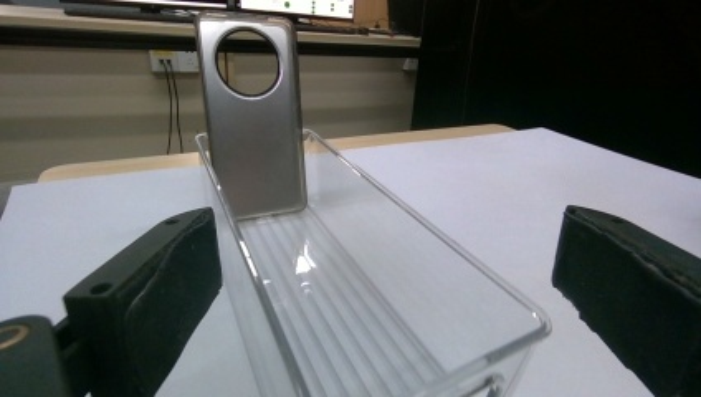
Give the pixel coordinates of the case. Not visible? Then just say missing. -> x=252, y=141
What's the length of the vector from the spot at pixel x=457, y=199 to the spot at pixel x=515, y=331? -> about 25.3 cm
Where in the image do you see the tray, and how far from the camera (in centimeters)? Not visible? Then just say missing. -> x=496, y=318, 16.1 cm
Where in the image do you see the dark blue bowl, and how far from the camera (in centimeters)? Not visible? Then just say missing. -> missing
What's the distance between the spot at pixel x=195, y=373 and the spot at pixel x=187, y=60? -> about 137.5 cm
